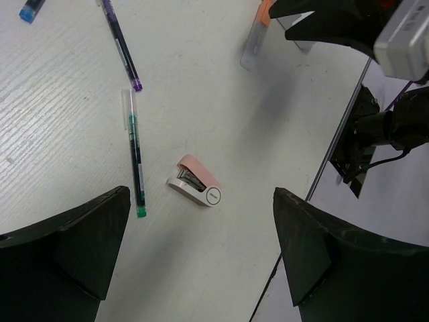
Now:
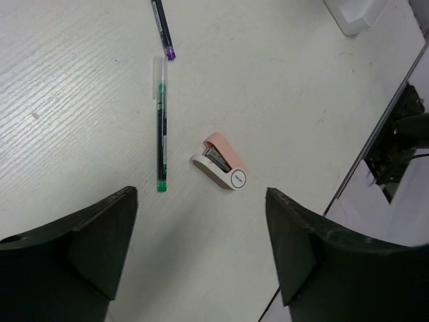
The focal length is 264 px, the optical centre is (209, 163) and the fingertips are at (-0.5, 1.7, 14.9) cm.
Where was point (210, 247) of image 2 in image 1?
[194, 262]
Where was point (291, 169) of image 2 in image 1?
[263, 179]
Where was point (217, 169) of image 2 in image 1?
[192, 190]
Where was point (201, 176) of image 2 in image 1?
[178, 197]
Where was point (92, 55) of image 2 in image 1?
[61, 95]
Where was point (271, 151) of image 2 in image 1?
[242, 165]
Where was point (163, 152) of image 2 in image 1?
[140, 179]
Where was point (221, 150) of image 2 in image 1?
[194, 171]
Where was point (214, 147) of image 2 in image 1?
[187, 169]
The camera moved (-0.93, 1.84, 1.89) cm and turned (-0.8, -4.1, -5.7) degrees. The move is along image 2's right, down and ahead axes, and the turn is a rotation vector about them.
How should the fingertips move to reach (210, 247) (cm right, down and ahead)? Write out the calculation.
Match in image 1: (194, 262)
Lens distortion: small, but the shift is too small to rely on once the turn is undone
Depth by eye ≈ 30.9 cm
Right of the camera = (x - centre x) * depth / focal length = (210 - 209) * 30.9 / 264 = 0.1 cm
Down from the camera = (y - centre y) * depth / focal length = (247 - 163) * 30.9 / 264 = 9.8 cm
From the fingertips = (right, down, depth) - fingertips = (0.1, 9.8, 30.9) - (-0.5, 1.7, 14.9) = (0.6, 8.1, 16.0) cm
Is that point where the fingertips would close? no
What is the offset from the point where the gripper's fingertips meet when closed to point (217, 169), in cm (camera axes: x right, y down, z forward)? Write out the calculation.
Match in image 1: (192, 190)
Lens distortion: small
Corrected for the turn = (192, 190) rotated by (0.8, 4.1, 5.7) degrees = (208, 185)
Disparity in y = 185 - 169 = 16 px
Pixels from centre = 185 - 163 = 22 px
Depth = (focal length * move down - pixels from centre * move ahead) / disparity = (264 * 1.84 - 22 * 1.89) / 16 = (485.76 - 41.58) / 16 = 444.18 / 16 = 27.8 cm
Right of the camera = (x - centre x) * depth / focal length = (217 - 209) * 27.8 / 264 = 0.8 cm
Down from the camera = (y - centre y) * depth / focal length = (169 - 163) * 27.8 / 264 = 0.6 cm
From the fingertips = (right, down, depth) - fingertips = (0.8, 0.6, 27.8) - (-0.5, 1.7, 14.9) = (1.3, -1.1, 12.9) cm
Is that point where the fingertips would close? no
